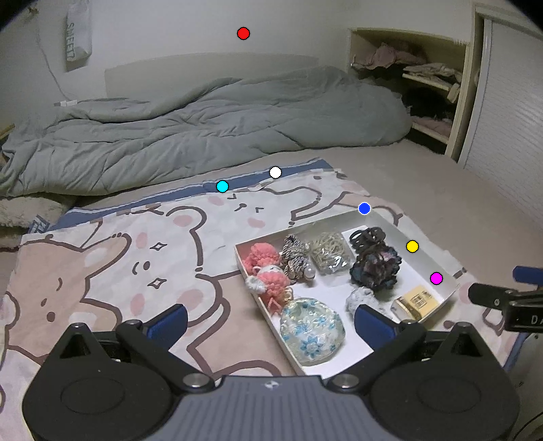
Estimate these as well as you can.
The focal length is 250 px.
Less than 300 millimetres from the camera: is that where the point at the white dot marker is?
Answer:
No
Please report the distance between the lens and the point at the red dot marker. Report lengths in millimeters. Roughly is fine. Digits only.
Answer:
950
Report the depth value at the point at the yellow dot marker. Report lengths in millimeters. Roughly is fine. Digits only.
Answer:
445
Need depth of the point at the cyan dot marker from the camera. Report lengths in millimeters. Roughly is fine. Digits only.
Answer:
689
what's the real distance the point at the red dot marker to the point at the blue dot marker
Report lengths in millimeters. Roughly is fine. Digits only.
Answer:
1155
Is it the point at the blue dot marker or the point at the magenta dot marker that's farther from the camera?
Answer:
point at the blue dot marker
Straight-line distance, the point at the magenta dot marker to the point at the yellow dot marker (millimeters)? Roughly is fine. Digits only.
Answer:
82
